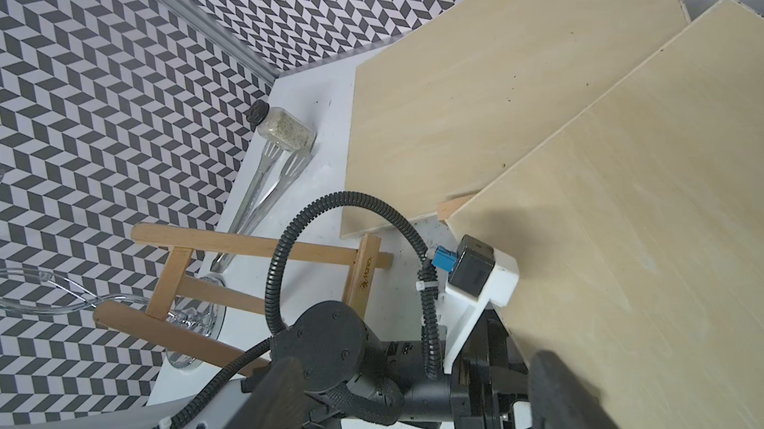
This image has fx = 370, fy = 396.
Along the approach direction, how far is the easel past the fingertips (cm)?
Only counting the approach direction, the easel is forward of the fingertip plane by 17.6 cm.

Q: how far are the fingertips from the board at (x=484, y=79) (cm)?
The gap from the gripper tips to the board at (x=484, y=79) is around 40.8 cm.

Side offset from my fingertips to the easel (cm)?
Laterally, the easel lies away from the gripper tips by 21.9 cm left.

